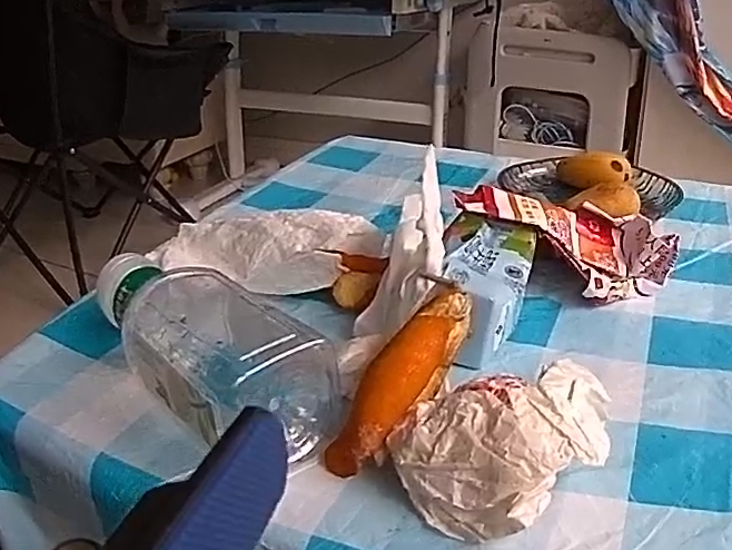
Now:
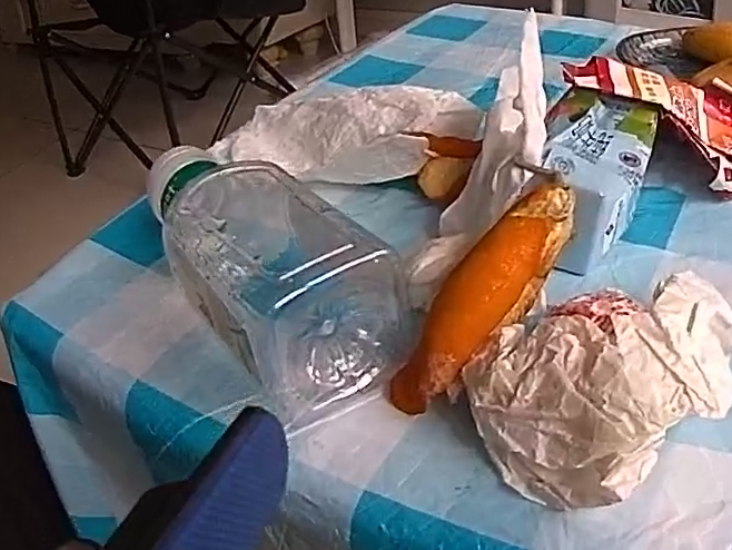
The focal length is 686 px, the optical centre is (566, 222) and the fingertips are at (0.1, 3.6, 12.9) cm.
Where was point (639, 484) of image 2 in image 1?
[538, 517]
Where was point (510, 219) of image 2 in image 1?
[418, 318]
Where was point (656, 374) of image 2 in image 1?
[545, 430]
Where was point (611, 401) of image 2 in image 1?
[511, 451]
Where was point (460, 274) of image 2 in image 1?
[378, 363]
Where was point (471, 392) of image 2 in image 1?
[395, 454]
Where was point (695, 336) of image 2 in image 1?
[575, 404]
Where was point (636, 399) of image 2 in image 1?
[531, 448]
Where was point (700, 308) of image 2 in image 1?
[577, 385]
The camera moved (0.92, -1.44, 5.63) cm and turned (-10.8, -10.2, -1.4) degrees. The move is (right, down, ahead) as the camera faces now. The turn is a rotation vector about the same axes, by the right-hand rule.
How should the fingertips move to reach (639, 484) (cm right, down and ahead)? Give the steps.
In image 1: (538, 517)
Lens distortion: too large to triangulate
Estimated depth: about 20.2 cm
Right of the camera: about 2.3 cm
Down from the camera: about 8.2 cm
From the fingertips = (right, down, depth) - fingertips = (2.3, 8.2, 20.2) - (0.1, 3.6, 12.9) = (2.2, 4.6, 7.3) cm
Would closing now pinch that exact spot? no
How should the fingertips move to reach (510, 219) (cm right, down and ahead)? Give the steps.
In image 1: (418, 318)
Lens distortion: too large to triangulate
Estimated depth: about 25.0 cm
Right of the camera = (x - centre x) * depth / focal length = (510 - 566) * 25.0 / 686 = -2.0 cm
Down from the camera = (y - centre y) * depth / focal length = (219 - 222) * 25.0 / 686 = -0.1 cm
From the fingertips = (right, down, depth) - fingertips = (-2.0, -0.1, 25.0) - (0.1, 3.6, 12.9) = (-2.1, -3.7, 12.1) cm
Would closing now pinch that exact spot? no
